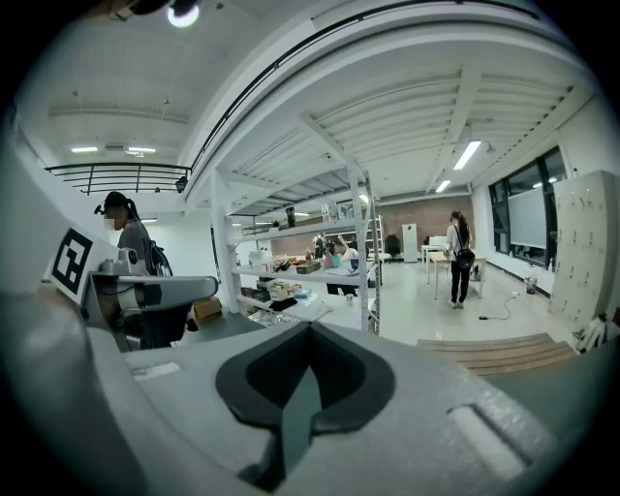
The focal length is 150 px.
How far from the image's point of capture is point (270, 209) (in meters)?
2.14

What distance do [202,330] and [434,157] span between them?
17.510ft

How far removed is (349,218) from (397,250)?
5439mm

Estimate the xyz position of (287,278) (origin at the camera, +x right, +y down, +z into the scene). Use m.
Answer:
(-0.229, 0.280, 1.382)

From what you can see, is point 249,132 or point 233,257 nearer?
point 249,132

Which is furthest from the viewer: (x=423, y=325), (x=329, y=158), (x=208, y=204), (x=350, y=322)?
(x=208, y=204)

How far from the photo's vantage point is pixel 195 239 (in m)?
4.41

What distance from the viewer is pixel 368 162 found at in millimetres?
2764

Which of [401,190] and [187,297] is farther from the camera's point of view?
[401,190]

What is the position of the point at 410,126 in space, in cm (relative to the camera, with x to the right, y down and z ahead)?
(151.0, -187.6, 158.4)

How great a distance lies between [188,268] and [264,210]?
428.4cm

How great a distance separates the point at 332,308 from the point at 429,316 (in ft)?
5.59

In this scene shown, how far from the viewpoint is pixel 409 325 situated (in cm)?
172.5

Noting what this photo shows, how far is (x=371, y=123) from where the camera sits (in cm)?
163.2

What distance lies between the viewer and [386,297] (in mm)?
2734

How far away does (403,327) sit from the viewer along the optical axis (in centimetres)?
172.2

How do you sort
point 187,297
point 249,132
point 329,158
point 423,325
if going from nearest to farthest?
point 187,297 → point 249,132 → point 423,325 → point 329,158

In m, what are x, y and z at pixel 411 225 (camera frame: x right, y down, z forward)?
(3.849, -0.930, 4.969)

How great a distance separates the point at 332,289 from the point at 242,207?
1914mm

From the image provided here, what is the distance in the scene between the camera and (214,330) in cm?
158.2

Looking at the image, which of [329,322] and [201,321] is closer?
[329,322]

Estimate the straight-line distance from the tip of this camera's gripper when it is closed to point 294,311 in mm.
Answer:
1501

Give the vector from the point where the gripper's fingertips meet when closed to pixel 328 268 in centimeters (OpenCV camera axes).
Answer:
(17.9, 13.6, 129.9)

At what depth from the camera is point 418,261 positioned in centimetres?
498.3

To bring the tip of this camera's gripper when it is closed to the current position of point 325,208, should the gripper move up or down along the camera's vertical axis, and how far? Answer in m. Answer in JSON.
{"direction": "up", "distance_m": 0.455}

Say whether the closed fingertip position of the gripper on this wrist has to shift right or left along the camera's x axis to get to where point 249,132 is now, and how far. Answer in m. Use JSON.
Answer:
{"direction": "left", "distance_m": 0.698}

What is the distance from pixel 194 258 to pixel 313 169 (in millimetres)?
4854
